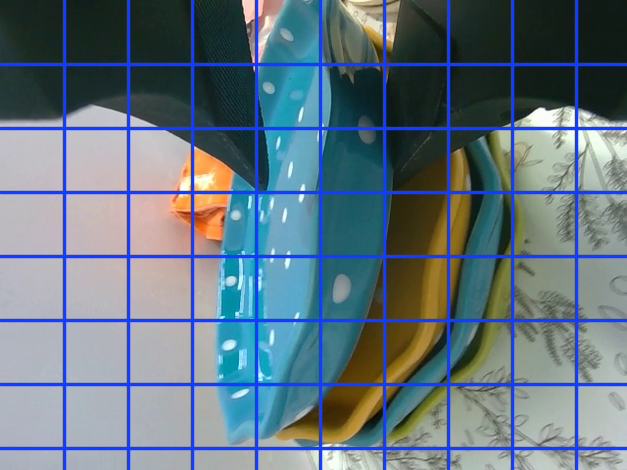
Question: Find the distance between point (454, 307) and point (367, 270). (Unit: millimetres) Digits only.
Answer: 42

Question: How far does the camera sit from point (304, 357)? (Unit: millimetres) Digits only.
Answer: 98

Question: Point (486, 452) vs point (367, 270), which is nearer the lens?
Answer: point (367, 270)

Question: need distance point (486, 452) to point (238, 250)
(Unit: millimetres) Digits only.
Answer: 159

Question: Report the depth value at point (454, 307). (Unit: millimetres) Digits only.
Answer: 126

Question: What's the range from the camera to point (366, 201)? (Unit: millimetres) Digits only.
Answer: 104

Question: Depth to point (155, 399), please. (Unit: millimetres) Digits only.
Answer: 244

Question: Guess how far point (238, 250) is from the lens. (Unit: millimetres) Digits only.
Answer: 229

